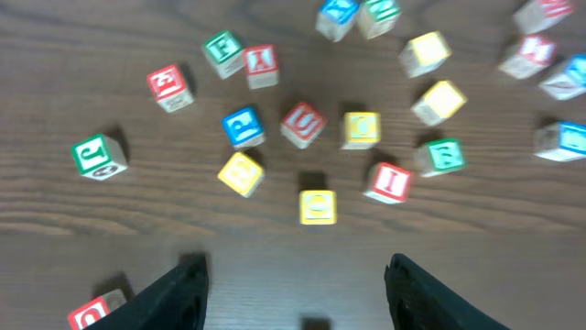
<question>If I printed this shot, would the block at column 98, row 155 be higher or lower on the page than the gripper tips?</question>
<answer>The block at column 98, row 155 is higher in the shot.</answer>
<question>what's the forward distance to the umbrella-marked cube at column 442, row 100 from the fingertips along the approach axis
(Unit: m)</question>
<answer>Along the tool axis, the umbrella-marked cube at column 442, row 100 sits beyond the tool tip by 0.223 m.</answer>
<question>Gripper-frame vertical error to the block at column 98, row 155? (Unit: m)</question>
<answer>In the end effector's frame, the vertical correction needed to align with the block at column 98, row 155 is 0.037 m down.</answer>
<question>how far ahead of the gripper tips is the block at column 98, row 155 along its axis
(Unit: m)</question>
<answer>To be level with the block at column 98, row 155, the gripper must still advance 0.172 m.</answer>
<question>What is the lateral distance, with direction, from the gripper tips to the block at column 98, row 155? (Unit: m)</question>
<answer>For the fingers to line up with the block at column 98, row 155, the hand should shift 0.177 m left.</answer>
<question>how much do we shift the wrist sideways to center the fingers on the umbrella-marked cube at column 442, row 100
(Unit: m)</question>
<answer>The lateral offset of the umbrella-marked cube at column 442, row 100 from the gripper fingertips is 0.147 m right.</answer>
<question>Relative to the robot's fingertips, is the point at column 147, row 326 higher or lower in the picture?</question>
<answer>The point at column 147, row 326 is lower in the picture.</answer>
